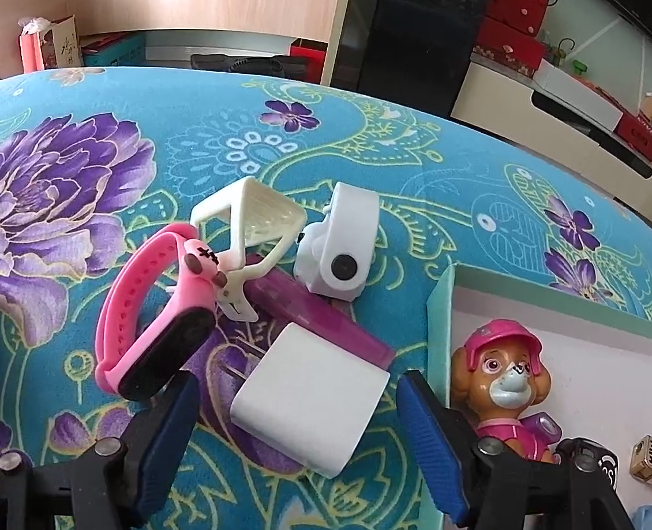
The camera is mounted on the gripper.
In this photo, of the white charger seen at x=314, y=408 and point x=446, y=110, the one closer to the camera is the white charger seen at x=314, y=408.
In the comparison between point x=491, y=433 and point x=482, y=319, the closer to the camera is point x=491, y=433.
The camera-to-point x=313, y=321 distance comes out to 14.7 centimetres.
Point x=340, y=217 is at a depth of 13.5 centimetres.
